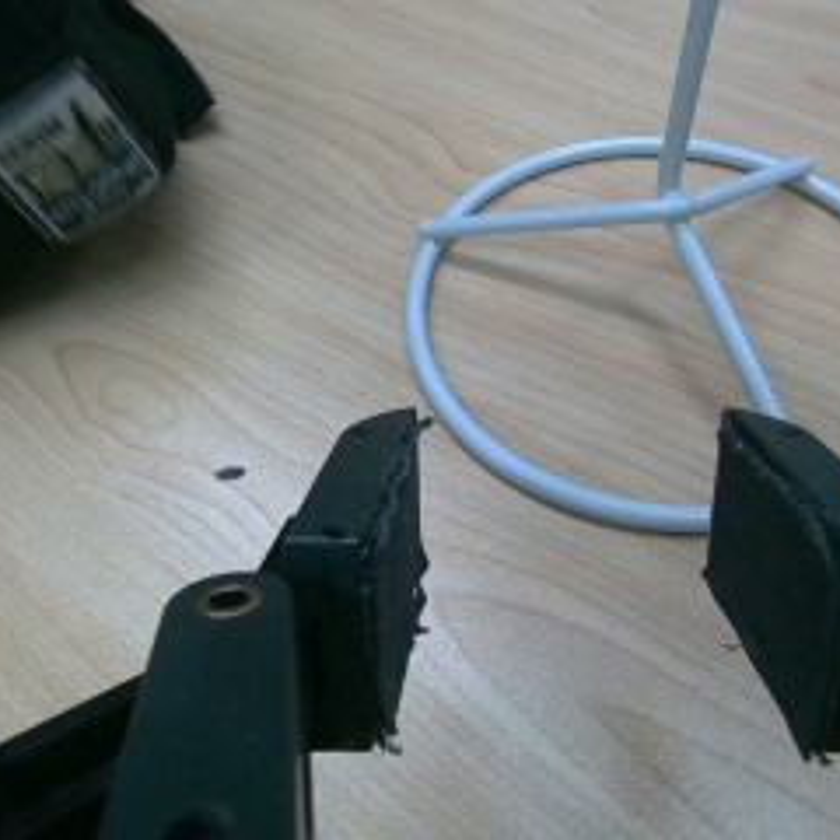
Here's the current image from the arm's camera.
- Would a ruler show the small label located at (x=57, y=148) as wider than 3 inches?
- Nope
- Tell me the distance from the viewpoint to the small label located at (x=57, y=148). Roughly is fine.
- 18 centimetres
